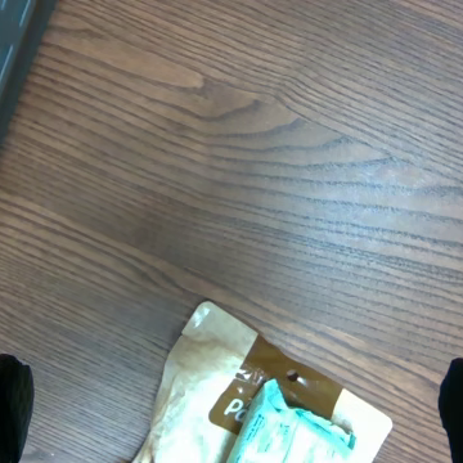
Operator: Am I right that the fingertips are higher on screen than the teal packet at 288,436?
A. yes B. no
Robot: A
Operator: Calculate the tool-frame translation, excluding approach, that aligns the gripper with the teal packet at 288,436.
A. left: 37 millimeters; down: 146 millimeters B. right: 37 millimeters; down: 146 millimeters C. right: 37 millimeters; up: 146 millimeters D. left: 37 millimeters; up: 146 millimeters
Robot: B
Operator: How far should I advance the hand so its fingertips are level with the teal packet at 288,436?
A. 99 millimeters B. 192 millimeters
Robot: A
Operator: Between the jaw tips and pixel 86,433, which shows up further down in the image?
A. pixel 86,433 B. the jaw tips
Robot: A
